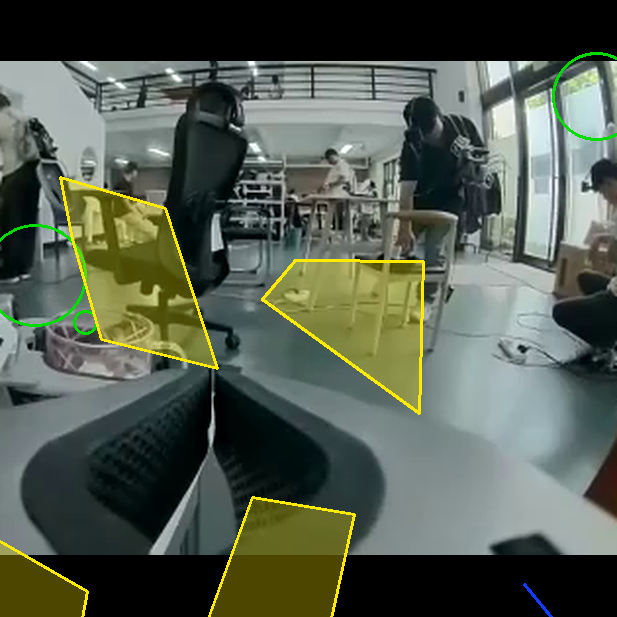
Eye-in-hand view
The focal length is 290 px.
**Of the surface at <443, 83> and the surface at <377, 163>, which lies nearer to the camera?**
The nearer to the camera, of the surface at <443, 83> and the surface at <377, 163>, is the surface at <443, 83>.

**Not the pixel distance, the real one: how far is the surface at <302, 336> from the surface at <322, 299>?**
A straight line from the surface at <302, 336> to the surface at <322, 299> would be 2.3 ft long.

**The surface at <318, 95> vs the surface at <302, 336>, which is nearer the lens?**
In this photo, of the surface at <318, 95> and the surface at <302, 336>, the one closer to the camera is the surface at <302, 336>.

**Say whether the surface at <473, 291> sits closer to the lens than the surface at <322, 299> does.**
No.

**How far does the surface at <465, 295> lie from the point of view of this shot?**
The picture puts the surface at <465, 295> at a depth of 8.9 ft.

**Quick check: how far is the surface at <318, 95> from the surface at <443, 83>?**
The distance of the surface at <318, 95> from the surface at <443, 83> is about 8.6 ft.

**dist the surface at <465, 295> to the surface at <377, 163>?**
The distance separating the surface at <465, 295> and the surface at <377, 163> is roughly 21.8 ft.

